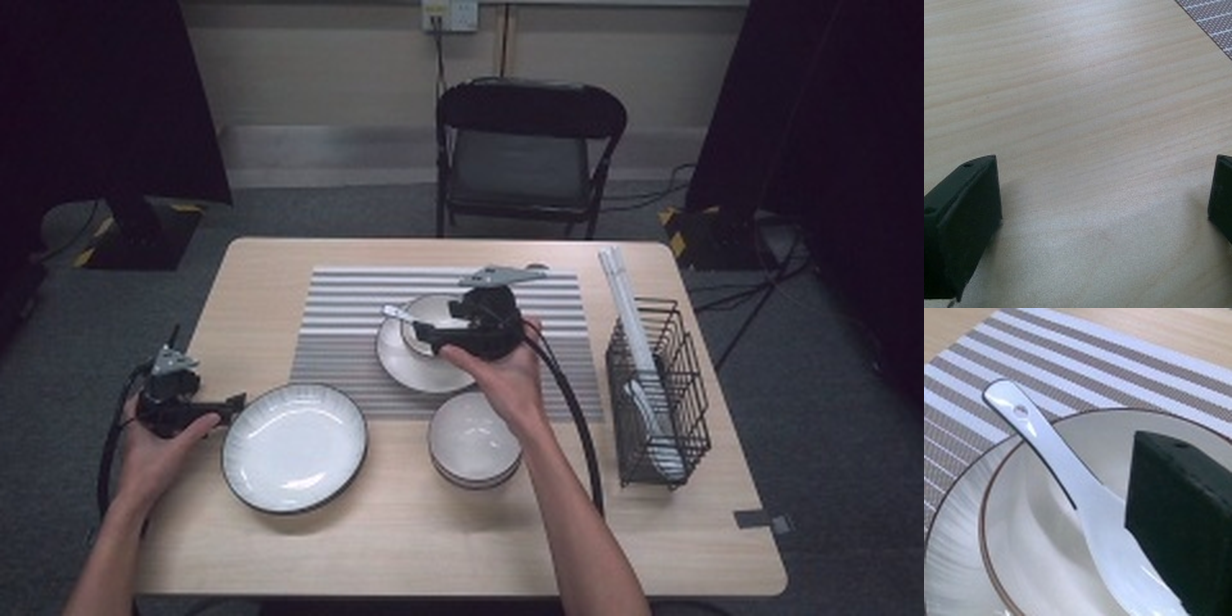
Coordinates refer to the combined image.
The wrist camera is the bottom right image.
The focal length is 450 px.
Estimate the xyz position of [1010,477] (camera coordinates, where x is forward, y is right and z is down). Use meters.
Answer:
(0.201, -0.030, 0.007)

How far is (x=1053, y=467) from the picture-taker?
8.01 inches

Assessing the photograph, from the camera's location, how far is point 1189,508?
88 mm

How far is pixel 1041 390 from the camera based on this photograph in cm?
33.8

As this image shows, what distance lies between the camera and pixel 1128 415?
22.1cm

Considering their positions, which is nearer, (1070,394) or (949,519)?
(949,519)

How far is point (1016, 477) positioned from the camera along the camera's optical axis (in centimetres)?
20.5

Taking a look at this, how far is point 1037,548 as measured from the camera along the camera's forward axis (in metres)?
0.228

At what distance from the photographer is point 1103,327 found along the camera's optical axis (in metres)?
0.385

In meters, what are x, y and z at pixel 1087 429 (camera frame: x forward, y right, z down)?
(0.219, 0.004, -0.015)

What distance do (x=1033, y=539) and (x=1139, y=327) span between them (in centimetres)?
23.0

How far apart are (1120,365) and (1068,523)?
0.163 metres

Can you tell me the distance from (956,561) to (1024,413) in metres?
0.086

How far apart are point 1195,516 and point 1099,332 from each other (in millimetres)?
318

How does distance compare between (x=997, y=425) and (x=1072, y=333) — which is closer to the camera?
(x=997, y=425)

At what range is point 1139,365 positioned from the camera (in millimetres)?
355

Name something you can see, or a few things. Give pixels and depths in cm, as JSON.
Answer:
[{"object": "brown-rimmed white bowl", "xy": [1024, 569], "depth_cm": 21.5}]

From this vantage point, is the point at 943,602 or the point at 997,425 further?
the point at 997,425
